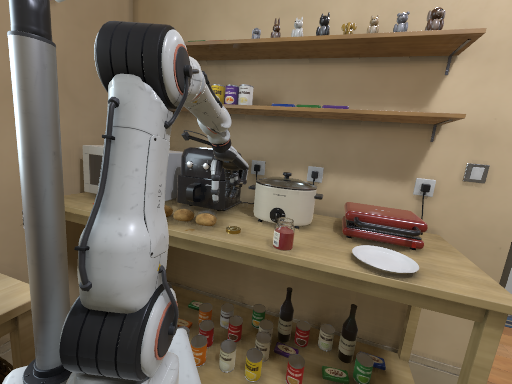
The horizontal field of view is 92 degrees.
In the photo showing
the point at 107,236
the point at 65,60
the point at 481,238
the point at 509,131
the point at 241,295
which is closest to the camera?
the point at 107,236

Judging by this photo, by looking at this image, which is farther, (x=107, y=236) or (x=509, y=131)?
(x=509, y=131)

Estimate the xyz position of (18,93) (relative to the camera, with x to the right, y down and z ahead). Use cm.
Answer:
(-33.5, -13.9, 34.6)

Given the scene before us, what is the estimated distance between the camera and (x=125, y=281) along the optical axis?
0.28 m

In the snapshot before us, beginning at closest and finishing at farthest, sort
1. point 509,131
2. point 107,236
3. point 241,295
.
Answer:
point 107,236 < point 509,131 < point 241,295

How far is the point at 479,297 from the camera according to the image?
2.172ft

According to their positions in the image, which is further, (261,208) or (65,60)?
(65,60)

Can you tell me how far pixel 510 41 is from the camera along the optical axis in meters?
1.04

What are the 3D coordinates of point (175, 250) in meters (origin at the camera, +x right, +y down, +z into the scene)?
(-0.577, 0.420, 1.761)

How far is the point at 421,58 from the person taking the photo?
1.14 m

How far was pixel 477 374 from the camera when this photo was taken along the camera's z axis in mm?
708

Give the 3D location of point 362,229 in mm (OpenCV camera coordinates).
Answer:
(437, 154, 1008)

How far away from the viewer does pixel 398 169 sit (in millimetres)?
1238

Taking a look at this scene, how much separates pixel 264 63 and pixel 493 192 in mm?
1292

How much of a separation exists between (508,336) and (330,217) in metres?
1.82

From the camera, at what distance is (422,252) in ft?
3.12

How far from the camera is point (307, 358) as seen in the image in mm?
1238

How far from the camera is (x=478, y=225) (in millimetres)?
1166

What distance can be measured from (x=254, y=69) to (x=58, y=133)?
121.2cm

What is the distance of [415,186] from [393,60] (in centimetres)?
61.9

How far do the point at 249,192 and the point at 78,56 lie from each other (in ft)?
3.88

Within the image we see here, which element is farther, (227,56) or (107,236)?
(227,56)

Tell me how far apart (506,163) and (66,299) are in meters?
1.63
